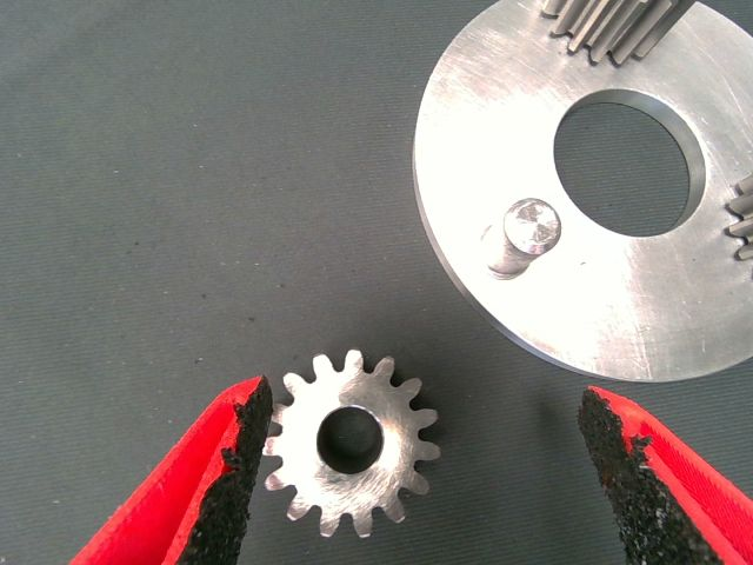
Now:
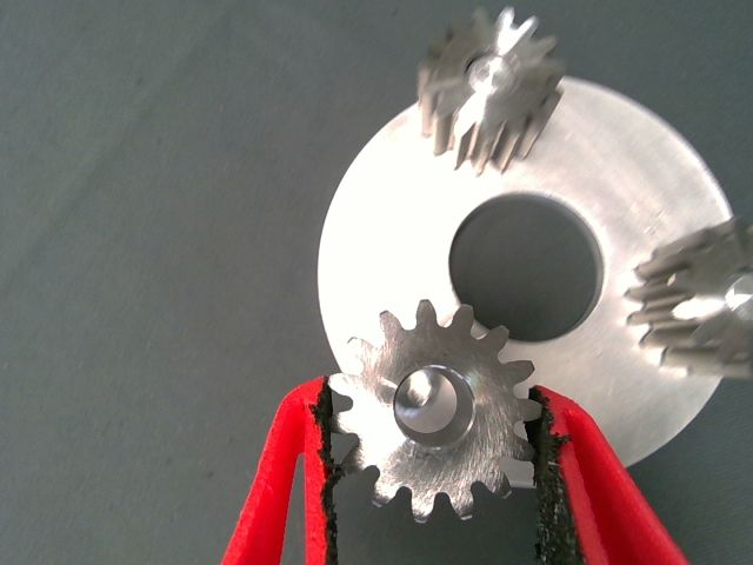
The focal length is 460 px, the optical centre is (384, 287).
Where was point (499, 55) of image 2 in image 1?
out of view
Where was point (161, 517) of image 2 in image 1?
[189, 356]
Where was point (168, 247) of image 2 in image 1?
[250, 71]
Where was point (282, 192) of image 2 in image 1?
[385, 44]
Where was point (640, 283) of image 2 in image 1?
[739, 198]
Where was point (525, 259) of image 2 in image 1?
[624, 160]
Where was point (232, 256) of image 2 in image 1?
[320, 94]
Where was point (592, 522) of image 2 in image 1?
on the gripper
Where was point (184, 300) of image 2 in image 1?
[258, 128]
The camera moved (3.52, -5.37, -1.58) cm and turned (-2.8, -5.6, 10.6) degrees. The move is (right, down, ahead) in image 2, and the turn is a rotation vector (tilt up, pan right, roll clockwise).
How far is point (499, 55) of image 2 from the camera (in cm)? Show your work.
In image 1: out of view, so can't triangulate
Depth ≈ 12.3 cm
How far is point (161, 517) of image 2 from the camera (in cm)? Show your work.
In image 1: (189, 356)
Lens distortion: small
With the camera's turn undone = (189, 356) rotated by (2.8, 5.6, -10.6) degrees = (254, 360)
Disparity in y = 360 - 517 = -157 px
Pixels from centre = 360 - 287 = 73 px
Depth = (focal length · move down - pixels from centre · move ahead) / disparity = (460 · (-5.37) - 73 · (-1.58)) / (-157) = (-2470.2 - (-115.34)) / (-157) = -2354.86 / (-157) = 15.0 cm
